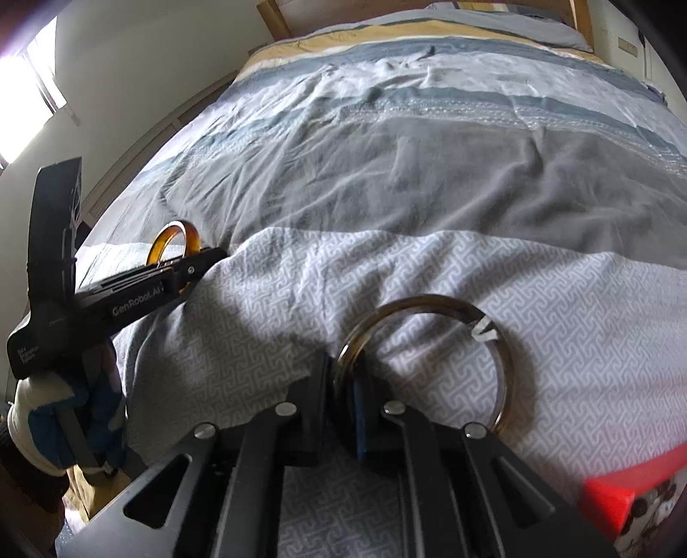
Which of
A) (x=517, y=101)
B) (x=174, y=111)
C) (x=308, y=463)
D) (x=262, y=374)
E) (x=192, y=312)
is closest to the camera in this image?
(x=308, y=463)

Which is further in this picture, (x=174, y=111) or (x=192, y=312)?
(x=174, y=111)

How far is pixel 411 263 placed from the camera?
11.9cm

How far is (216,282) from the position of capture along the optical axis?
0.525 ft

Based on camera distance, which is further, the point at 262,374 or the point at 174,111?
the point at 174,111

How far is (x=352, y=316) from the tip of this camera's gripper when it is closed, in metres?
0.03

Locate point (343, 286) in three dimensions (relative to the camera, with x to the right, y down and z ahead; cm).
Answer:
(0.2, -0.1, 12.7)

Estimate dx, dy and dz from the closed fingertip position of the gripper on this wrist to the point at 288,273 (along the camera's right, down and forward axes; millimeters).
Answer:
(-29, -45, 15)

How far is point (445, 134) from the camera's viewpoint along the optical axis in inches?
6.90

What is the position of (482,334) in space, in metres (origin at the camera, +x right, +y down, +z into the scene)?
(0.056, 0.018, 0.092)

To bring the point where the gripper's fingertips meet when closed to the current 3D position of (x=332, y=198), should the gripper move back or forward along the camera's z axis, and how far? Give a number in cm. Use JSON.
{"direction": "forward", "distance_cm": 3.5}

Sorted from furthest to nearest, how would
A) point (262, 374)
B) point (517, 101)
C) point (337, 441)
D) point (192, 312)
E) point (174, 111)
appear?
point (174, 111), point (517, 101), point (192, 312), point (262, 374), point (337, 441)

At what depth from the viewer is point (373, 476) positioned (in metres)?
0.08

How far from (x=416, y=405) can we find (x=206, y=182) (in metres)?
0.31

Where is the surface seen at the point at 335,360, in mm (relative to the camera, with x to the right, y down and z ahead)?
(-2, 31, 109)

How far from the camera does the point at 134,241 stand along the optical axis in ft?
0.87

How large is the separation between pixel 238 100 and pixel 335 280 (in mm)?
793

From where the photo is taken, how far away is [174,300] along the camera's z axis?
16.4cm

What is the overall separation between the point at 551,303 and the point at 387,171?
5.12 inches

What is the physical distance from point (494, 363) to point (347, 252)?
9.0cm

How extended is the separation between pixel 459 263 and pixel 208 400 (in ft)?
0.47

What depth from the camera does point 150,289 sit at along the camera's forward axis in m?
0.11

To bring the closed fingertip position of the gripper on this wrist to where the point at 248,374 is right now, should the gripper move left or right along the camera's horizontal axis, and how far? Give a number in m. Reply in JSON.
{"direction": "left", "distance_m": 0.046}

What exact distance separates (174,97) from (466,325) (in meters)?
1.78

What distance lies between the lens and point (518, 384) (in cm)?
8.0

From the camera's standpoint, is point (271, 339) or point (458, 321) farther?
point (271, 339)

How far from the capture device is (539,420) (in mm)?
69
